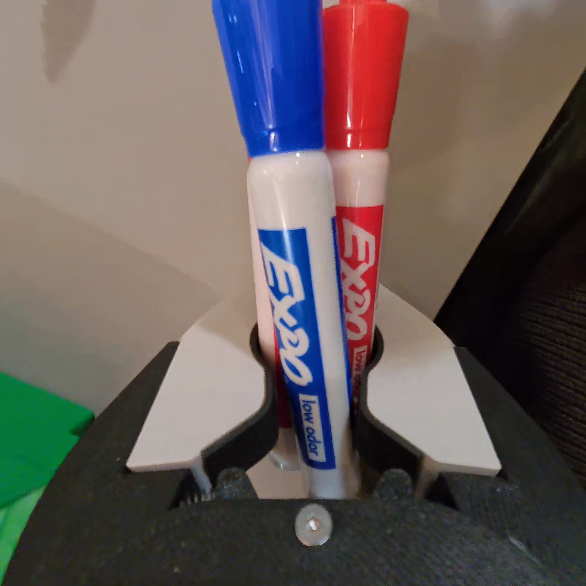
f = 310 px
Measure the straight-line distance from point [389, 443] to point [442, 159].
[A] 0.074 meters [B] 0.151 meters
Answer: [B] 0.151 meters
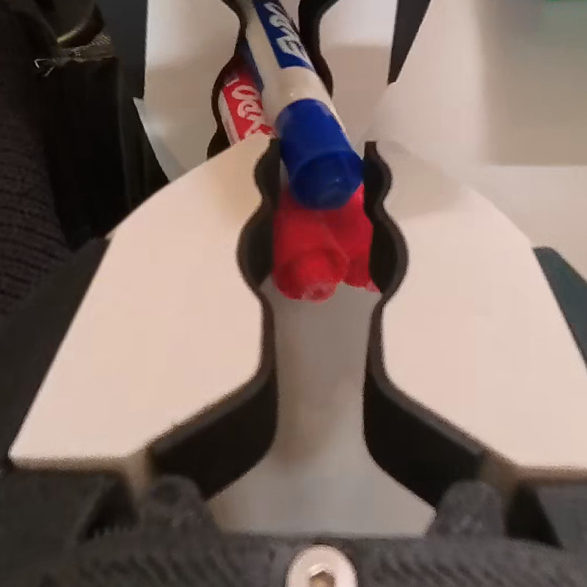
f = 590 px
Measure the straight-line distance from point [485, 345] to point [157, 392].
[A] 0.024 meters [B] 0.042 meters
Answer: [B] 0.042 meters
